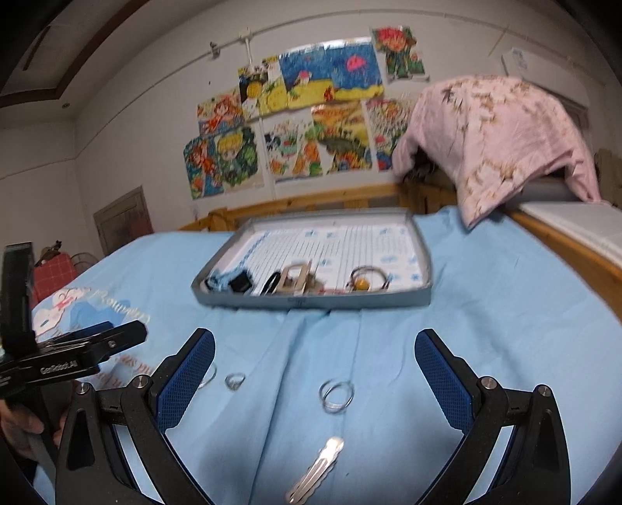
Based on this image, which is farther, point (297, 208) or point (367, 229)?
point (297, 208)

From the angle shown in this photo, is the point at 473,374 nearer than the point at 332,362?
Yes

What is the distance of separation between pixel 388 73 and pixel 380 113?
0.796 feet

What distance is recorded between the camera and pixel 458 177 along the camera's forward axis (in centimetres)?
37.5

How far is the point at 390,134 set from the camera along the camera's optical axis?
39.84 inches

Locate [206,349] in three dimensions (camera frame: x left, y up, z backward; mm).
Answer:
(48, -40, -95)

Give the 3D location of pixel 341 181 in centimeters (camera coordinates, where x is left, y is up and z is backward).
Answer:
(-14.5, 40.5, -114.6)

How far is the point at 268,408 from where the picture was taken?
0.542ft

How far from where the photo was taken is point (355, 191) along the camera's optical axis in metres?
1.12

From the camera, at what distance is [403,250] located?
14.75 inches

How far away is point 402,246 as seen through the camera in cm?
38.5

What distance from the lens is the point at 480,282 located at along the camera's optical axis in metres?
0.22

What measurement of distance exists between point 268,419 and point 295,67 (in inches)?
53.99

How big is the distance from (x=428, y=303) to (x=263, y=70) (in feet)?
4.42

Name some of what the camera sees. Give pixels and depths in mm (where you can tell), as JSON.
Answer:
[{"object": "blue bedsheet", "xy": [485, 295], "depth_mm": 197}, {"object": "metal hair clip", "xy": [316, 469]}]

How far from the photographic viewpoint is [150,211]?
1.41 m

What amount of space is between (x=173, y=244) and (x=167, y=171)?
1.15 meters

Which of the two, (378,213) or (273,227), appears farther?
(273,227)
